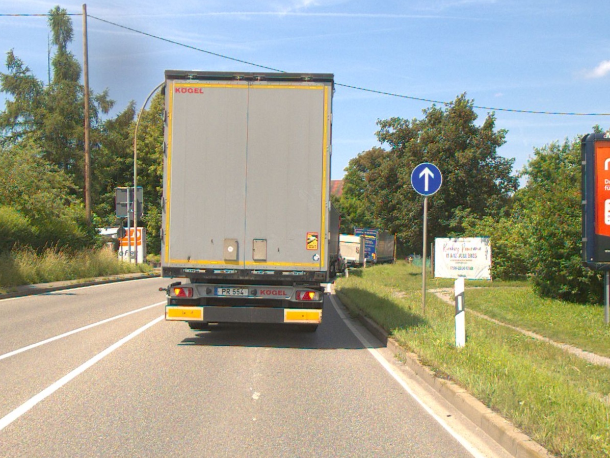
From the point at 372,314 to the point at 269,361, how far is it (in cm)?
590

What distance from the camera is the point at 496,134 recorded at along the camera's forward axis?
136 ft

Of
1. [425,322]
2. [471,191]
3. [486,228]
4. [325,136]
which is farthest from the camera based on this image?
[471,191]

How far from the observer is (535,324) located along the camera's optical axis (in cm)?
1921

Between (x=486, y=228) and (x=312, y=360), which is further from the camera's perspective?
(x=486, y=228)

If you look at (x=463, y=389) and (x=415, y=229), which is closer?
(x=463, y=389)

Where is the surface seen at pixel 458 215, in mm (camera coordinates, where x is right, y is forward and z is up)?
(7496, 40481, 616)

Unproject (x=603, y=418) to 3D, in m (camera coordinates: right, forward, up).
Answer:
(2.29, 6.39, -1.39)

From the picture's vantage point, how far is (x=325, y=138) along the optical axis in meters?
12.0

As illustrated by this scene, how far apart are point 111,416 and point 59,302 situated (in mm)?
14062

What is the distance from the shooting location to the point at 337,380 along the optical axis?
9562 mm

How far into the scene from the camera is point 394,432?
272 inches

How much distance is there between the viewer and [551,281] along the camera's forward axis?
26091 mm

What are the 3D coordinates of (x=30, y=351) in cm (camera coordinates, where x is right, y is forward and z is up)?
(-384, 1133, -163)

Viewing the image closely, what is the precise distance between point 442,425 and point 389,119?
4378 cm

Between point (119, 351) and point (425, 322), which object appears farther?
point (425, 322)

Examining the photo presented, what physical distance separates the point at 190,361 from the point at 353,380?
2.46 metres

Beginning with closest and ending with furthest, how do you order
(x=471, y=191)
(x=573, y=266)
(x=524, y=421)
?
(x=524, y=421) → (x=573, y=266) → (x=471, y=191)

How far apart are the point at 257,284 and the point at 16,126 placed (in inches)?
1329

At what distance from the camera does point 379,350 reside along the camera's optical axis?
12.5 metres

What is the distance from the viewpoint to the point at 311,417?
24.2 ft

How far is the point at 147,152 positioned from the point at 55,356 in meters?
56.8

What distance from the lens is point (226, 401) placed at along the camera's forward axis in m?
8.03
